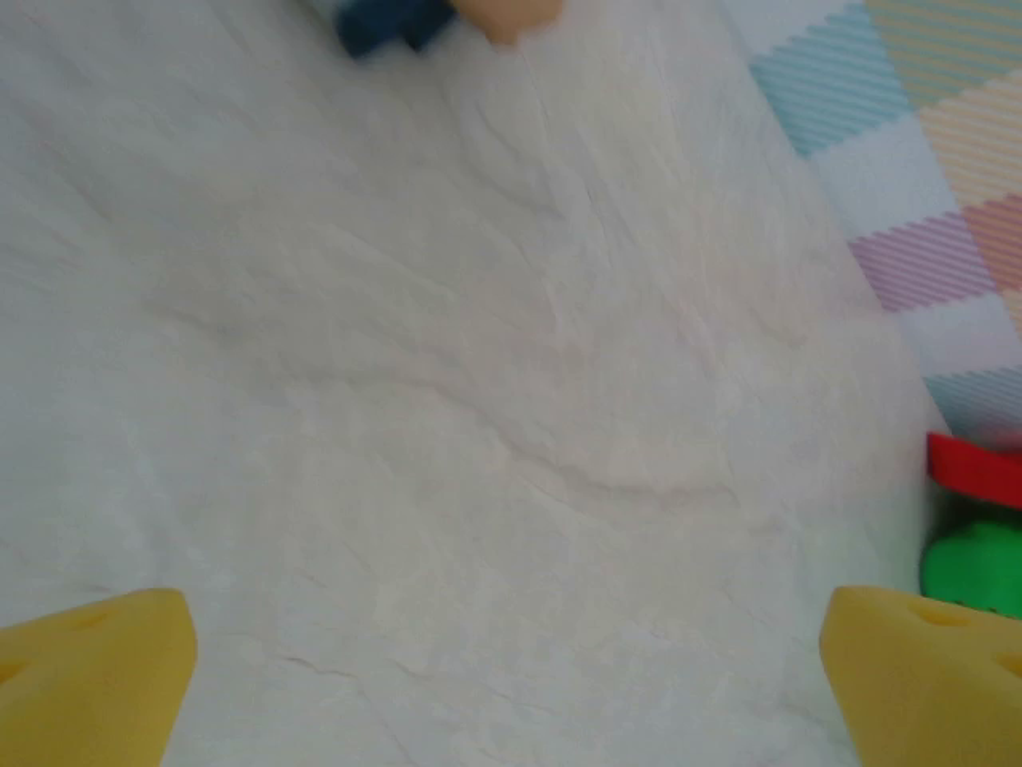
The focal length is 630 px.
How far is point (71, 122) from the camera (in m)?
0.199
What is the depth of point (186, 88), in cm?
22.0
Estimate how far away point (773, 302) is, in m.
0.438
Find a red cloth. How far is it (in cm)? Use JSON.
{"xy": [976, 464], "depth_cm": 53.0}
